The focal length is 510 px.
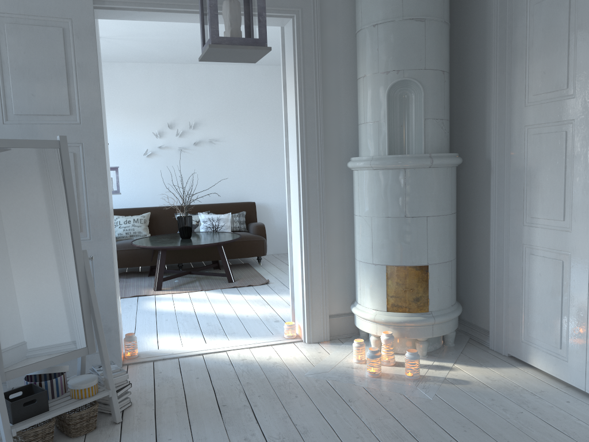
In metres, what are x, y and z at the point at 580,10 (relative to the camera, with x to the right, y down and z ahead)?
(1.48, -1.13, 2.64)

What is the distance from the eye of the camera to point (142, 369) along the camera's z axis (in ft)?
11.1

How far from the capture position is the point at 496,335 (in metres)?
3.45

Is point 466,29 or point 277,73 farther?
point 277,73

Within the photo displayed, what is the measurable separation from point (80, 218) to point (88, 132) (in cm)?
54

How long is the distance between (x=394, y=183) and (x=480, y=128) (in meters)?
0.83

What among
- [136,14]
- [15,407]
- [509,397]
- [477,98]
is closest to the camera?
[15,407]

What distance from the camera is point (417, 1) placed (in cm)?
317

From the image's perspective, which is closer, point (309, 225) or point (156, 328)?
point (309, 225)

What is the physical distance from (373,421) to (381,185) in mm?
1462

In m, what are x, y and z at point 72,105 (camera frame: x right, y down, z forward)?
(-1.35, -0.76, 3.11)

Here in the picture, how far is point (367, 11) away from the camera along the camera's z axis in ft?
10.8

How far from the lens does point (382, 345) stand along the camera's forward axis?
3290mm

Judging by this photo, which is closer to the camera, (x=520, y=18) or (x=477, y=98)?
(x=520, y=18)

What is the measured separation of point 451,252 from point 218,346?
178 centimetres

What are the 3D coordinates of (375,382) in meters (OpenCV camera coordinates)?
(0.48, 0.91, 3.04)

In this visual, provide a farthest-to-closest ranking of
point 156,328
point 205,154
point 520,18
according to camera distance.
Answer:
point 205,154 → point 156,328 → point 520,18

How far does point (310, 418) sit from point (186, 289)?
3.28 m

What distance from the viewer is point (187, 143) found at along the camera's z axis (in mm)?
7285

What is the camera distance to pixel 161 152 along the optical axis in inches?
283

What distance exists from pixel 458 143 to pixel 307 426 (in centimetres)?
238

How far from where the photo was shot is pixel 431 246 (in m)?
3.30

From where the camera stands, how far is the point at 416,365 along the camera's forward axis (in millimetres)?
3042
